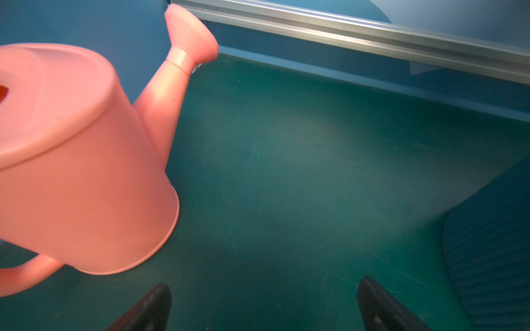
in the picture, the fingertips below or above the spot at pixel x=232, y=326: above
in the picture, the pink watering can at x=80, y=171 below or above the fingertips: above
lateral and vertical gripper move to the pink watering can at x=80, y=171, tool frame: 3.2 in to the left, then 2.1 in up
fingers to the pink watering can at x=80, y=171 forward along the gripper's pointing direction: 0.6 in
